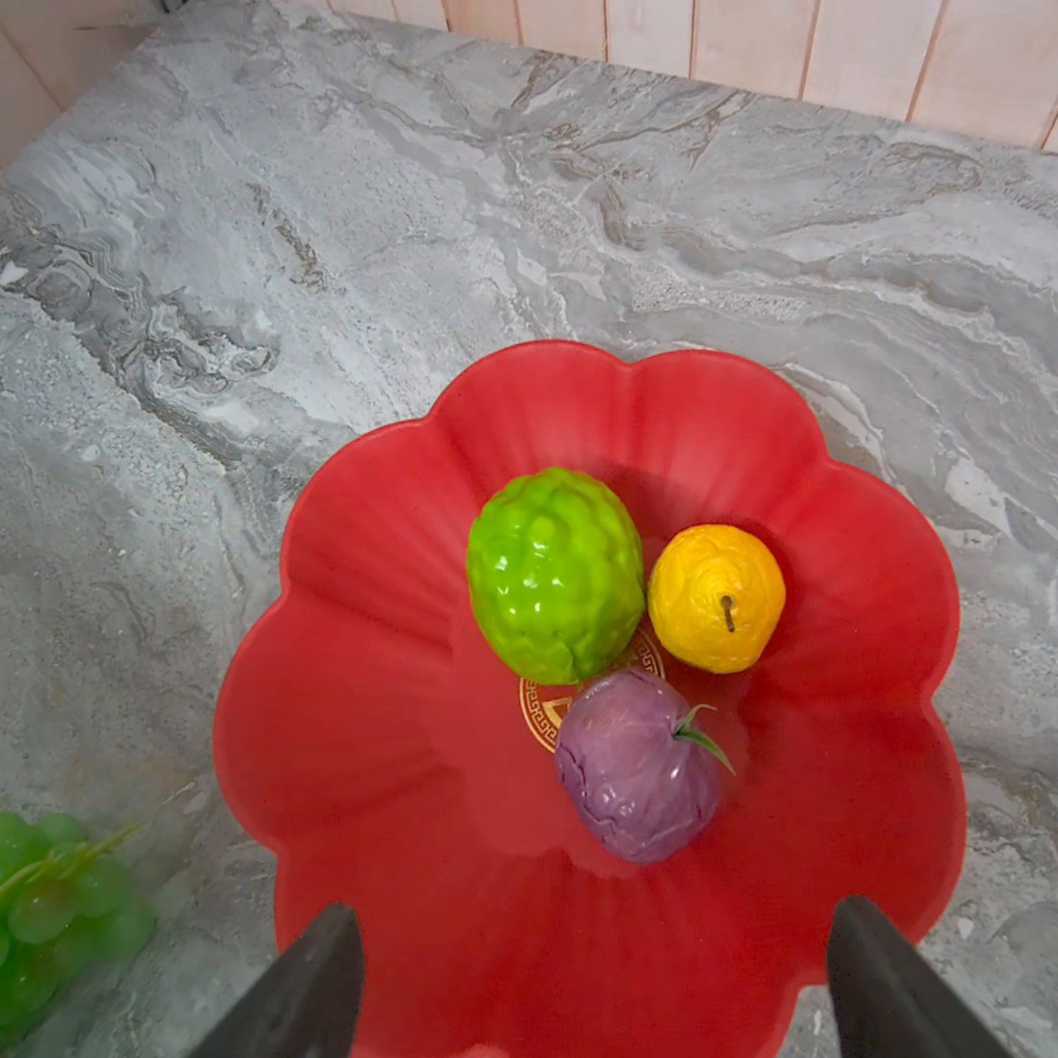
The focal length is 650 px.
[request] Tell me if the purple fruit seen at 638,767 would slide into a 3 cm opening without touching the sides.
[reply] No.
[request] For the yellow fruit seen at 718,599 and the bowl, which is farther from the camera?
[reply] The bowl.
[request] Grasp planning: width of the bumpy green ball in cm? Roughly is fine.
[reply] 6 cm.
